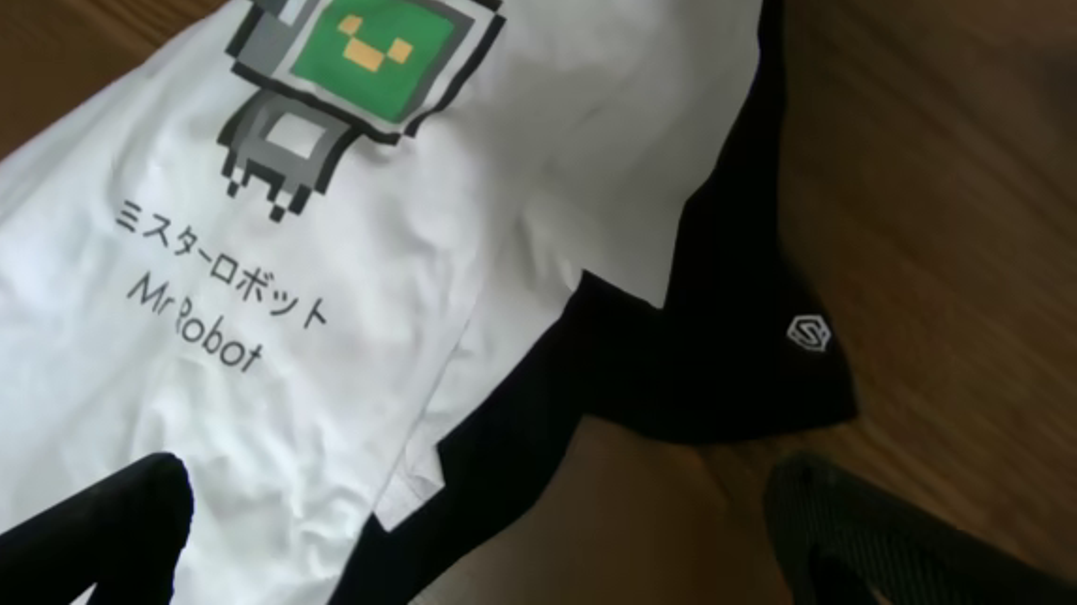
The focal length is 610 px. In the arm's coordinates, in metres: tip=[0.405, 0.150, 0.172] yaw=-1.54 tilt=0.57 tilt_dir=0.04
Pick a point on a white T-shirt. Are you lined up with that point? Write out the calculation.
White T-shirt: pixel (250, 322)
Where the gripper would land: (478, 391)
Error right in the image: about -0.097 m
Error up in the image: about 0.028 m
Image right, in the arm's axes = (cos(yaw), sin(yaw)) = (cos(-1.54), sin(-1.54)) = (0.031, -1.000)
Image up, in the arm's axes = (-sin(yaw), cos(yaw)) = (1.000, 0.031)
Move = error right * image right + error up * image up = -0.097 * (0.031, -1.000) + 0.028 * (1.000, 0.031) = (0.025, 0.098) m
Goal = tip + move = (0.405, 0.150) + (0.025, 0.098) = (0.430, 0.248) m
Length of the move = sqrt(0.025^2 + 0.098^2) = 0.101 m
Lined up (within 0.02 m)? 0.101 >= 0.02, so no
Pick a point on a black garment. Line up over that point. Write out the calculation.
Black garment: pixel (700, 361)
Where the gripper would land: (478, 391)
Error right in the image: about 0.092 m
Error up in the image: about 0.013 m
Image right, in the arm's axes = (cos(yaw), sin(yaw)) = (cos(-1.54), sin(-1.54)) = (0.031, -1.000)
Image up, in the arm's axes = (-sin(yaw), cos(yaw)) = (1.000, 0.031)
Move = error right * image right + error up * image up = 0.092 * (0.031, -1.000) + 0.013 * (1.000, 0.031) = (0.016, -0.092) m
Goal = tip + move = (0.405, 0.150) + (0.016, -0.092) = (0.421, 0.058) m
Length of the move = sqrt(0.016^2 + (-0.092)^2) = 0.093 m
Already lined up (within 0.02 m)? 0.093 >= 0.02, so no
